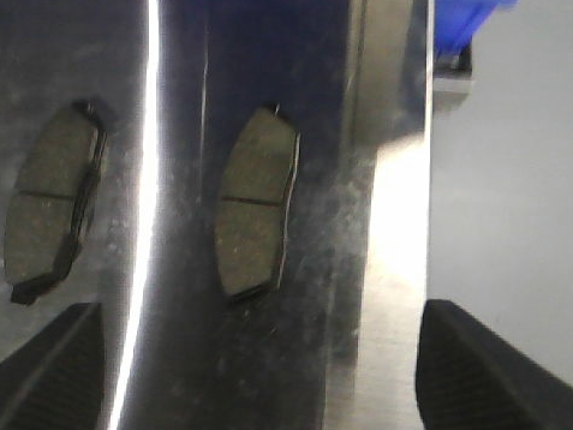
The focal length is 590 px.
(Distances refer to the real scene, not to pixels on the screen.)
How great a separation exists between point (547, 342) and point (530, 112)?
1.296 feet

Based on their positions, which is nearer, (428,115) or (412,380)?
(412,380)

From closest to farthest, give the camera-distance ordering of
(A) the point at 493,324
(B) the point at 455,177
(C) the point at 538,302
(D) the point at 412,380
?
(D) the point at 412,380, (A) the point at 493,324, (C) the point at 538,302, (B) the point at 455,177

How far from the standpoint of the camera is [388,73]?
0.327m

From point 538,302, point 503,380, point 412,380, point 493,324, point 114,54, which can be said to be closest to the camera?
point 503,380

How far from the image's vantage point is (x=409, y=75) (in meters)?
0.325

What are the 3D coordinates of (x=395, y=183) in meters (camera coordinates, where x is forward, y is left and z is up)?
(0.307, -0.056, 0.016)

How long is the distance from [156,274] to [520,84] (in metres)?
0.962

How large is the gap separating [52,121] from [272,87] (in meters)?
0.123

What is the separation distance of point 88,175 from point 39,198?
2.8 centimetres

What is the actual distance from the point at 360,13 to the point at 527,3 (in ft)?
3.266

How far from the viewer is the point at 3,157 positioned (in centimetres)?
32.9

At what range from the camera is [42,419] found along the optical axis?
0.292ft

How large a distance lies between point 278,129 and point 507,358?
0.737 ft

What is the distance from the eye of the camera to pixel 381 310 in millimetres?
287

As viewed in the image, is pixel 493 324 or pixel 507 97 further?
pixel 507 97

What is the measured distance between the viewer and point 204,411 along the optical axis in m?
0.280

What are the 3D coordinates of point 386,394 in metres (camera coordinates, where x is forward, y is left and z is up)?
(0.276, -0.045, -0.081)

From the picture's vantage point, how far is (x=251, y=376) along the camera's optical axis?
0.928ft

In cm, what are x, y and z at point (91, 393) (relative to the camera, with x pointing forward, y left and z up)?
(11.4, 3.7, -3.4)

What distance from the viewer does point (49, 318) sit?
298 millimetres

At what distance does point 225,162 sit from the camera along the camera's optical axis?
320 millimetres

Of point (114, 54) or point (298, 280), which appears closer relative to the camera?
point (298, 280)
